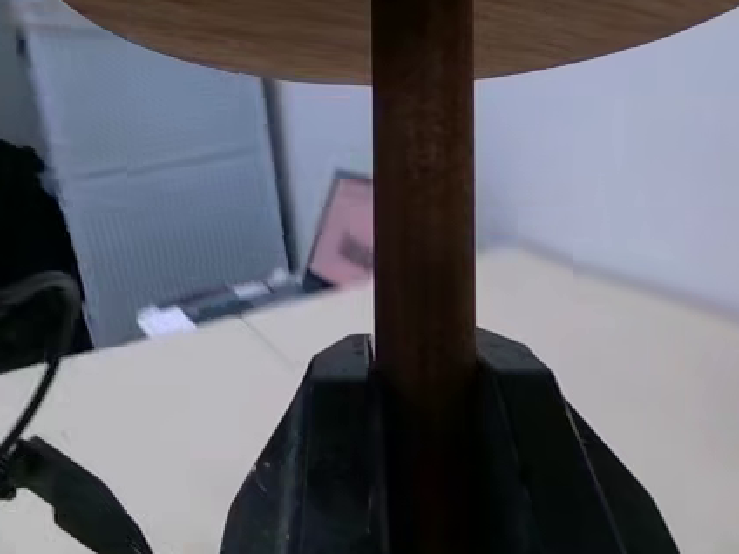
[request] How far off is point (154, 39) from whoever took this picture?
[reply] 10.9 cm
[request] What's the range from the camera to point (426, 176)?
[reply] 8.1 cm
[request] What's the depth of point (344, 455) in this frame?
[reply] 6.6 cm
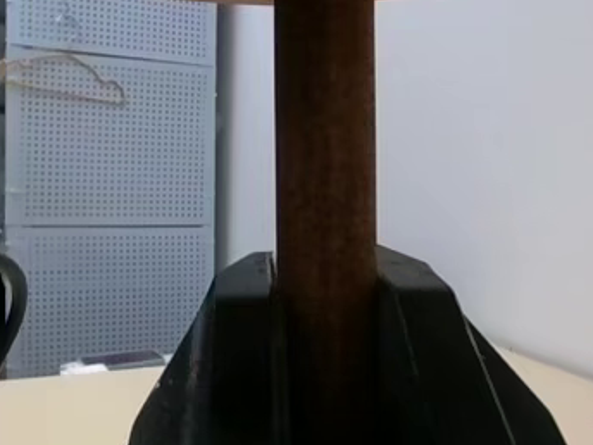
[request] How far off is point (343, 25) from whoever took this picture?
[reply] 8.2 cm
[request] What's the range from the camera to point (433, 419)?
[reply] 6.2 cm
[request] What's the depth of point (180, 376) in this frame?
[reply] 6.7 cm
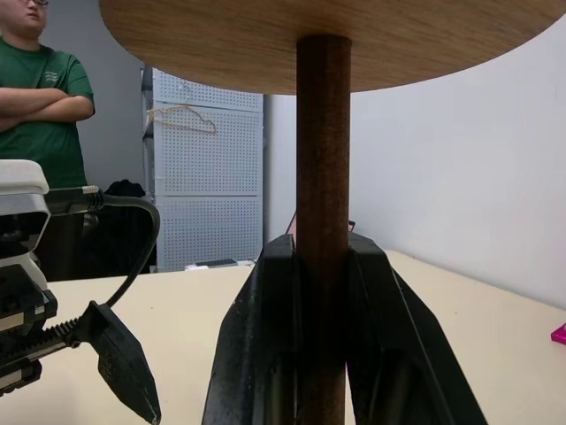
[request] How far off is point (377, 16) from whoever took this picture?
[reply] 7.3 cm
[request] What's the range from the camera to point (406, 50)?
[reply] 8.8 cm
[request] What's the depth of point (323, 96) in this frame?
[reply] 8.0 cm
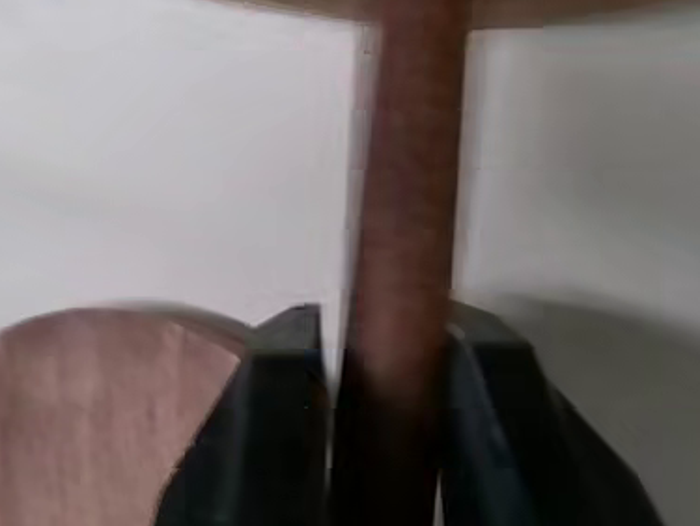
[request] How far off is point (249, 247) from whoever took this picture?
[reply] 13.5 cm
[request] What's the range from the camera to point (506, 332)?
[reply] 8.3 cm
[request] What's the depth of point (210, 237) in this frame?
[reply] 13.9 cm
